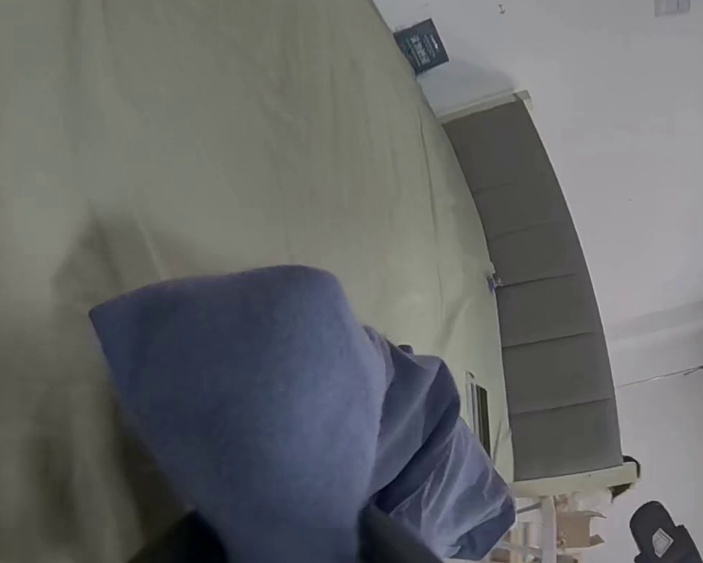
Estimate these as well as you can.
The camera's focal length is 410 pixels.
Query: Of the surface at (407, 56) and the surface at (19, 68), which has the smaller depth? Use a full sentence.
Result: Depth-wise, of the surface at (407, 56) and the surface at (19, 68), the nearer is the surface at (19, 68).
Query: How far is the surface at (113, 216) from me, looking through this camera? Measure in cm. Use a full sentence.
Result: The surface at (113, 216) has a depth from the camera of 12.6 cm.
Query: Is the surface at (160, 521) set back farther from the camera than the surface at (155, 153)? Yes or no?
Result: No.
Query: How far is the surface at (141, 60) to the surface at (19, 68)? Measure in cm. Use a full sentence.
Result: Taking depth into account, the surface at (141, 60) and the surface at (19, 68) are 6.5 cm apart.
